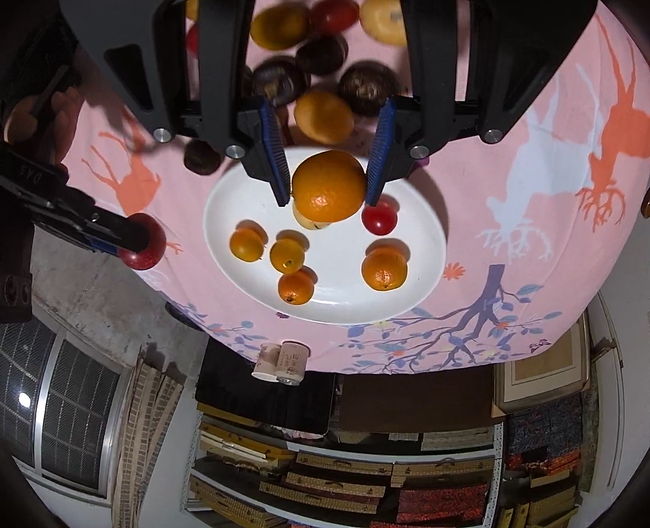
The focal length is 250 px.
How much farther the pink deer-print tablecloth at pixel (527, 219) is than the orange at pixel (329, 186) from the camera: 3.6 inches.
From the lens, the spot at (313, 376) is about 50.7 inches away.
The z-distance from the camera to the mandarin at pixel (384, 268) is 9.3 inches.
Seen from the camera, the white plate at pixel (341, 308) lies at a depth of 13.6 inches.
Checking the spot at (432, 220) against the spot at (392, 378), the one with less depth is the spot at (432, 220).
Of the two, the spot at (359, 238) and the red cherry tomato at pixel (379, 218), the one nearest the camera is the red cherry tomato at pixel (379, 218).
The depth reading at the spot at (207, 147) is 7.3 inches.
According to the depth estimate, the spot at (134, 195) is 10.3 inches from the camera.
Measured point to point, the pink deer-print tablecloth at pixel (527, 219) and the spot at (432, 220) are 4.8 inches apart.
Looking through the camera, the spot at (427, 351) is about 18.7 inches away.
